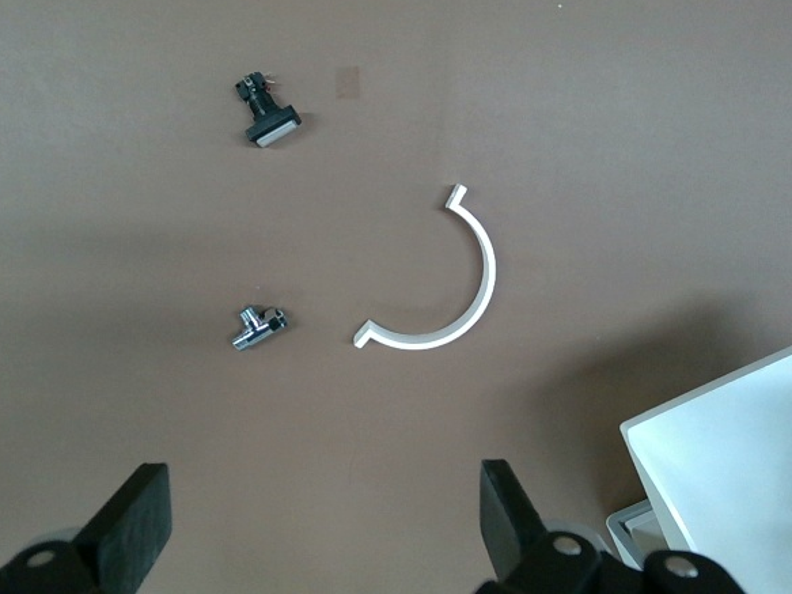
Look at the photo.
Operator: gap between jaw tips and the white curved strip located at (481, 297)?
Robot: ~40.2 cm
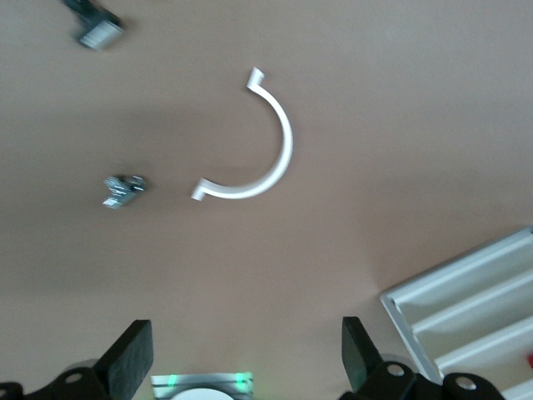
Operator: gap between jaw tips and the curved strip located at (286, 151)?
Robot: ~31.1 cm
